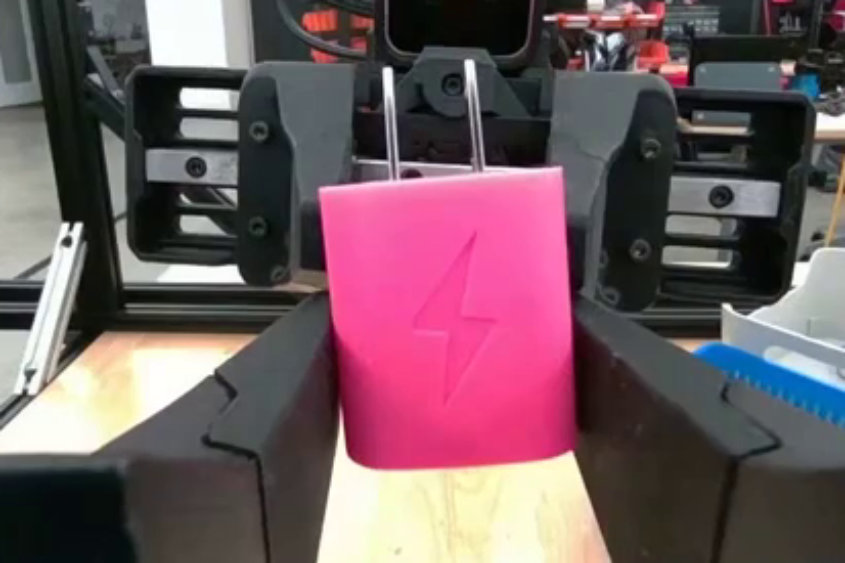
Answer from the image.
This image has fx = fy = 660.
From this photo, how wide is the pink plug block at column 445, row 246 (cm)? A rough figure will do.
About 3 centimetres
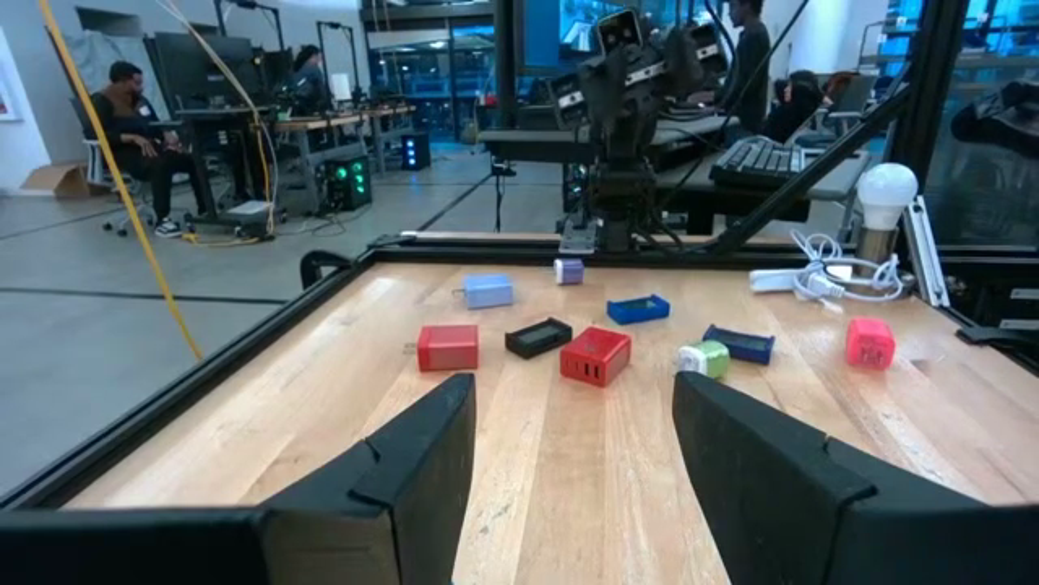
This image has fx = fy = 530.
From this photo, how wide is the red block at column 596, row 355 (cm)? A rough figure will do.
About 6 centimetres
